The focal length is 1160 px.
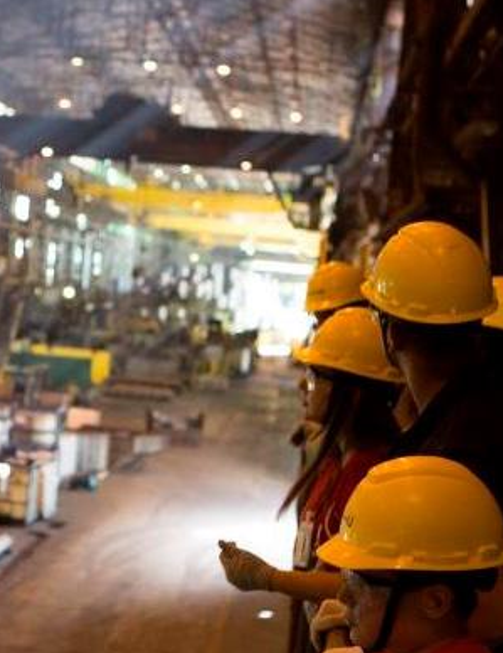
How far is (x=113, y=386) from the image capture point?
23.0 m

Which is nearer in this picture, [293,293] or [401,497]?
[401,497]

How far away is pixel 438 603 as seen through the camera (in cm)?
210

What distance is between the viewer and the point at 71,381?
75.5 ft

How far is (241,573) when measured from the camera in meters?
3.27

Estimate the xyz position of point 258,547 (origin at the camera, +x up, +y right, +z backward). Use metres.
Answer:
(-2.14, 0.07, -11.19)

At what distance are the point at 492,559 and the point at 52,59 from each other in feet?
101

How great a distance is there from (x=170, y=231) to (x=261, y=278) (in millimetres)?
12198

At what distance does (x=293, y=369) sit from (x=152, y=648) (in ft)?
87.8

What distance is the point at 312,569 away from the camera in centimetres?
380

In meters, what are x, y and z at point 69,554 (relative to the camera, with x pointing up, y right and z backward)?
(-2.04, -1.63, -10.35)

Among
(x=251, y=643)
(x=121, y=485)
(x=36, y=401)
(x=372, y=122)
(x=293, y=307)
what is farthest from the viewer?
(x=293, y=307)

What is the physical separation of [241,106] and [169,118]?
1520cm

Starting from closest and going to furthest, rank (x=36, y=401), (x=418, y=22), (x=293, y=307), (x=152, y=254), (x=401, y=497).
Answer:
(x=401, y=497), (x=418, y=22), (x=36, y=401), (x=152, y=254), (x=293, y=307)

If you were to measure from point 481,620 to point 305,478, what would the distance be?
5.98 feet

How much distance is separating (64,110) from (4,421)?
29.0 meters

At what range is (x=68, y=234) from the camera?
107ft

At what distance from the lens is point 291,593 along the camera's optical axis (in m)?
3.26

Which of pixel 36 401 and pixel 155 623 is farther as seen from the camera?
pixel 36 401

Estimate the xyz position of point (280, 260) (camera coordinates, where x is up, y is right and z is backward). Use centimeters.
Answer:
(325, 140, -5704)

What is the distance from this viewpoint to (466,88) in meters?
10.1

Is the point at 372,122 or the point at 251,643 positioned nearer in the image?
the point at 251,643

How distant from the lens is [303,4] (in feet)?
73.4
